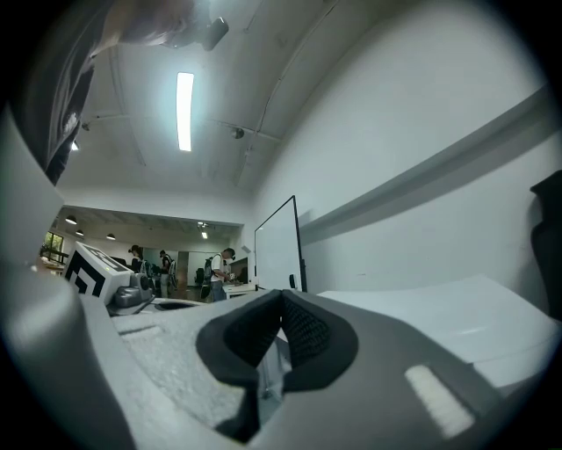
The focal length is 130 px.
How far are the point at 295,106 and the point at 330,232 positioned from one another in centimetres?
181.6

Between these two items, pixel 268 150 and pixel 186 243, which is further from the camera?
pixel 186 243

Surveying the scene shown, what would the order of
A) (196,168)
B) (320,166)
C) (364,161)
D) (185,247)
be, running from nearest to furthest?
(364,161)
(320,166)
(196,168)
(185,247)

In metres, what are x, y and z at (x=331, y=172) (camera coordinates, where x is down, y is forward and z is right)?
(-0.437, 1.041, 0.416)

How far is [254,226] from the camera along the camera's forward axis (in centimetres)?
297.3

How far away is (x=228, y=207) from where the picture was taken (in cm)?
305.2

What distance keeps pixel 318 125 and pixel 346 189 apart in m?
0.889

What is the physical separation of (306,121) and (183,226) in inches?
210.98

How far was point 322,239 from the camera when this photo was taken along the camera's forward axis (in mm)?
1251

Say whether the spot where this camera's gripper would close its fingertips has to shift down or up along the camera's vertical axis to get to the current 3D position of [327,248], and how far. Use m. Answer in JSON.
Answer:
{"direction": "down", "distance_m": 0.168}

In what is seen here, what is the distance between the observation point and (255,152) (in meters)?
2.305

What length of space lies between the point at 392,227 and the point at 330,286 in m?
0.715

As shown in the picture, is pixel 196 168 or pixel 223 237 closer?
pixel 196 168

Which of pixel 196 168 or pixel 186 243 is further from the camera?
pixel 186 243

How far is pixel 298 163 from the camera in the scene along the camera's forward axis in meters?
1.534

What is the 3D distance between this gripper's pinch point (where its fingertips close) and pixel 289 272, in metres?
1.105

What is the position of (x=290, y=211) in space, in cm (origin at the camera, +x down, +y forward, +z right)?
(-12.3, 123.9, 7.6)

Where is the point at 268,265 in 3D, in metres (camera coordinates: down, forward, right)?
(0.514, 1.602, -0.171)

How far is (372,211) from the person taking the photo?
32.23 inches

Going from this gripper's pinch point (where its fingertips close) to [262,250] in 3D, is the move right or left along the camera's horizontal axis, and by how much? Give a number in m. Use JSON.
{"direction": "left", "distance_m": 0.258}

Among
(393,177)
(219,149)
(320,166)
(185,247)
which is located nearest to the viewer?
(393,177)

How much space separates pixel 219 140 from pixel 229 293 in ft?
8.857

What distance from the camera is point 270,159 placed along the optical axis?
8.098 feet

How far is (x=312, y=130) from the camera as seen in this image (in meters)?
1.313

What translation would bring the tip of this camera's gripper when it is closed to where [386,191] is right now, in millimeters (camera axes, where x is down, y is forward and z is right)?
(-266, 602, 676)

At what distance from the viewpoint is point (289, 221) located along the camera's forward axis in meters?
1.240

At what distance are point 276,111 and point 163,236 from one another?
17.914ft
